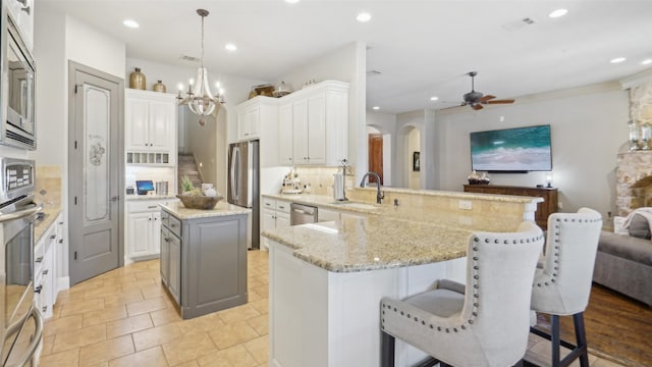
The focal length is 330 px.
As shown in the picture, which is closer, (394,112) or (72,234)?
(72,234)

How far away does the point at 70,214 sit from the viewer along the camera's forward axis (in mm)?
3809

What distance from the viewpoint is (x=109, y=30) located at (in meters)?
4.09

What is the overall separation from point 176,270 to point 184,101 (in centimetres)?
175

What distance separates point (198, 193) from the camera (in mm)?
3219

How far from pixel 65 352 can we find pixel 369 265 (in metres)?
2.49

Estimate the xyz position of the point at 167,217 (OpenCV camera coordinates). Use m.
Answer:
(-1.61, 0.35, 3.35)

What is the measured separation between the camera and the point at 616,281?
3463mm

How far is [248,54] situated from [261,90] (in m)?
1.03

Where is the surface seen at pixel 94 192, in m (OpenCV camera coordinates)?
(-2.87, 0.11, 4.07)

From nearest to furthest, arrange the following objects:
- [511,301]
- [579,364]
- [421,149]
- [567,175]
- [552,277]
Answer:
[511,301] → [552,277] → [579,364] → [567,175] → [421,149]

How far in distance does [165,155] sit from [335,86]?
291cm

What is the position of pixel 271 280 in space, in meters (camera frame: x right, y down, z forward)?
(-0.31, 0.56, 1.88)

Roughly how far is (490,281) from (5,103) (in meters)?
1.91

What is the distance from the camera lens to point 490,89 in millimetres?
7125

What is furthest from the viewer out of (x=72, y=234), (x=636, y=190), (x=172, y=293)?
(x=636, y=190)

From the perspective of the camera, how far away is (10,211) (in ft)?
3.76

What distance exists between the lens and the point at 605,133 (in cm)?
643

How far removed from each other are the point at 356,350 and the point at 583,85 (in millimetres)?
7708

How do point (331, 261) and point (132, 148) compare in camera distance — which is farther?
point (132, 148)

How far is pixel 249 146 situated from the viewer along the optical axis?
5.30m

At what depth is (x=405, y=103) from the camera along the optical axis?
8672 mm

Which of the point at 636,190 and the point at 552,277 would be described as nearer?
the point at 552,277
